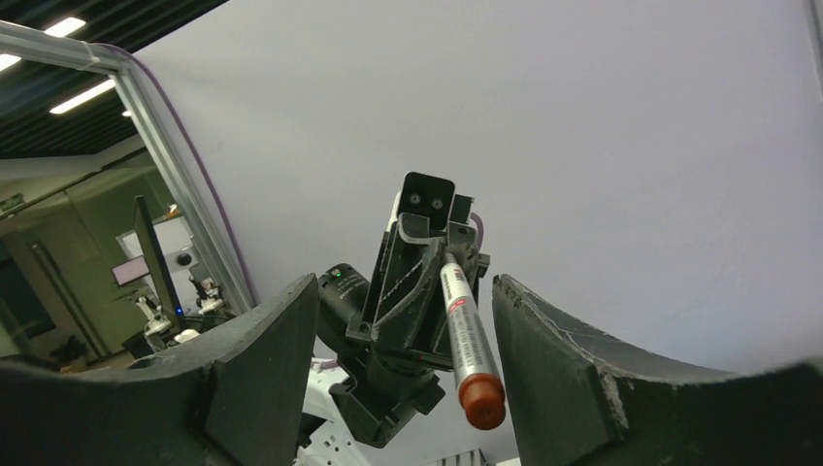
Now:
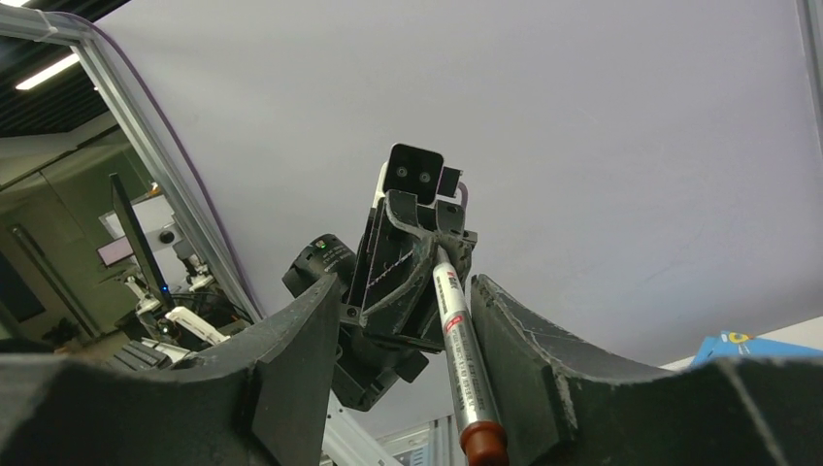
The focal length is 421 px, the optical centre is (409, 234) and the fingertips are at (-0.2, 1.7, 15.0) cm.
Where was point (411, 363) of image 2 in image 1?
[427, 393]
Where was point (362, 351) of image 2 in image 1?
[376, 379]
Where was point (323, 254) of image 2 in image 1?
[338, 282]
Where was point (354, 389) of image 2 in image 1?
[369, 422]
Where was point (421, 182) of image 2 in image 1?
[434, 208]
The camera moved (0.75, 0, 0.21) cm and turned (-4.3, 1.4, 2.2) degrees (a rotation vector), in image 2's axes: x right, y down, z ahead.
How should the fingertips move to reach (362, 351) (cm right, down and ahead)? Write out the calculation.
Same point in image 1: (376, 379)
Lens distortion: small
Corrected for the turn = (376, 379) rotated by (4.3, -1.4, -2.2) degrees = (371, 346)
Parallax in x = 371 - 362 = 9 px, too small to triangulate
Estimated depth: about 34.1 cm
Right of the camera = (x - centre x) * depth / focal length = (362 - 409) * 34.1 / 421 = -3.8 cm
Down from the camera = (y - centre y) * depth / focal length = (351 - 234) * 34.1 / 421 = 9.5 cm
From the fingertips = (right, down, depth) - fingertips = (-3.8, 9.5, 34.1) - (-0.2, 1.7, 15.0) = (-3.6, 7.8, 19.1) cm
Between the fingers? no
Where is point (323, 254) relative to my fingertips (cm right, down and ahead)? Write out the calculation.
Same point in image 1: (338, 282)
Lens distortion: small
Corrected for the turn = (338, 282) rotated by (4.3, -1.4, -2.2) degrees = (329, 253)
Parallax in x = 329 - 323 = 6 px, too small to triangulate
Estimated depth: about 34.5 cm
Right of the camera = (x - centre x) * depth / focal length = (323 - 409) * 34.5 / 421 = -7.0 cm
Down from the camera = (y - centre y) * depth / focal length = (254 - 234) * 34.5 / 421 = 1.6 cm
From the fingertips = (right, down, depth) - fingertips = (-7.0, 1.6, 34.5) - (-0.2, 1.7, 15.0) = (-6.8, -0.1, 19.5) cm
Between the fingers? no
